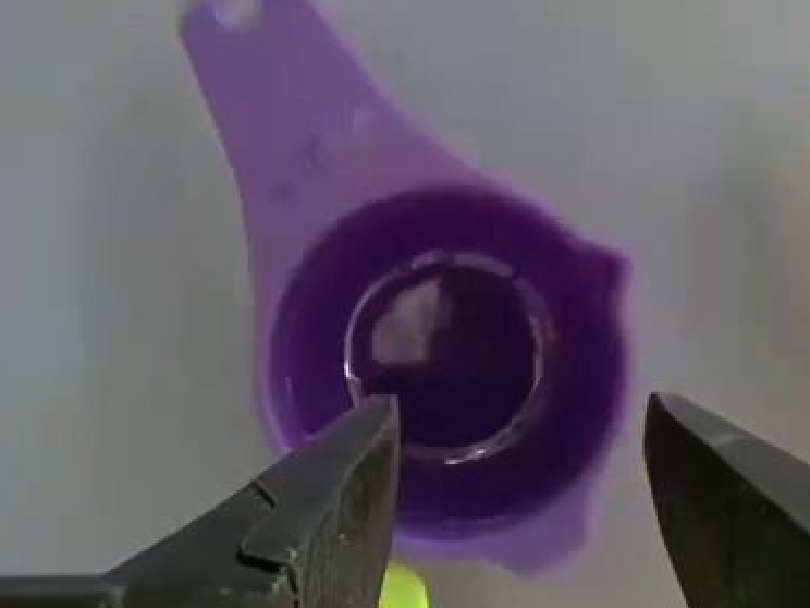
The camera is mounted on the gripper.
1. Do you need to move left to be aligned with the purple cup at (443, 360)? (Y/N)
Y
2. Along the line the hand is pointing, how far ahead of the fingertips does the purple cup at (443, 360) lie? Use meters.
0.057 m forward.
